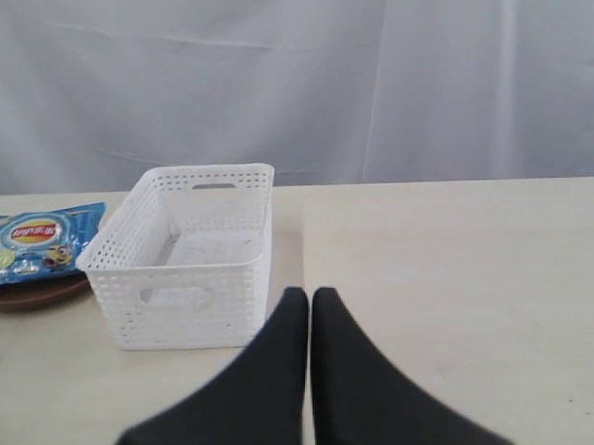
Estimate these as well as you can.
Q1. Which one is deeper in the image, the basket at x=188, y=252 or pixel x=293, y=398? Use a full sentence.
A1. Comparing how far pixel x=293, y=398 and the basket at x=188, y=252 are from the camera, the farther is the basket at x=188, y=252.

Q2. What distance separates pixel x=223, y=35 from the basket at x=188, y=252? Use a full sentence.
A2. The Euclidean distance from pixel x=223, y=35 to the basket at x=188, y=252 measures 56.3 cm.

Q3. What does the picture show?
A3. A white plastic basket stands on a pale table beside a blue Lay's bag resting on a round brown object, with dark gripper fingers in front and a light curtain-like backdrop behind.

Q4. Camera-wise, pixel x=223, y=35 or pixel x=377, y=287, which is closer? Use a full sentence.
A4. Between pixel x=223, y=35 and pixel x=377, y=287, the one more in the foreground is pixel x=377, y=287.

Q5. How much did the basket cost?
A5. I can't tell its price from a photo.

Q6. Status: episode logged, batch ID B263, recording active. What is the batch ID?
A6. B263

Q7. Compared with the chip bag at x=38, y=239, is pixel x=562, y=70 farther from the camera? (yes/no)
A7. yes

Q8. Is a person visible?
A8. No, nobody is visible.

